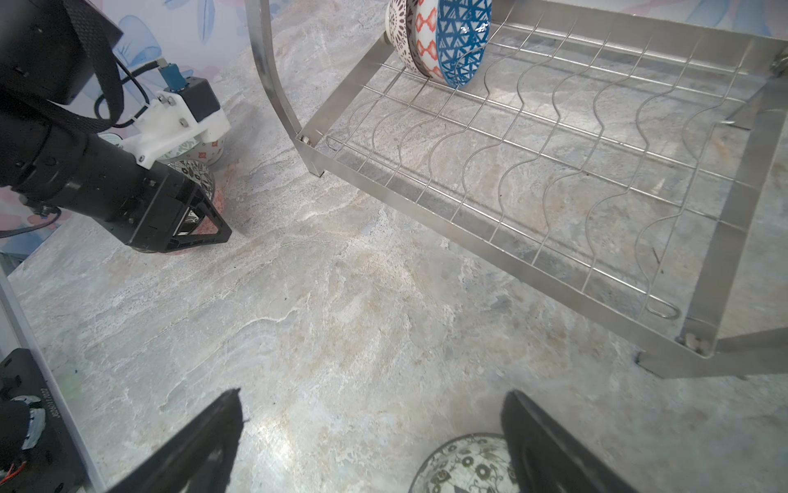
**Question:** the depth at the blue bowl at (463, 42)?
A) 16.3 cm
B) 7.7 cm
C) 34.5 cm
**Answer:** C

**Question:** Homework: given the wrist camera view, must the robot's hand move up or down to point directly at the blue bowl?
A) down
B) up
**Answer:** B

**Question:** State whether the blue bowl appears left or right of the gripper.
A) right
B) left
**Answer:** A

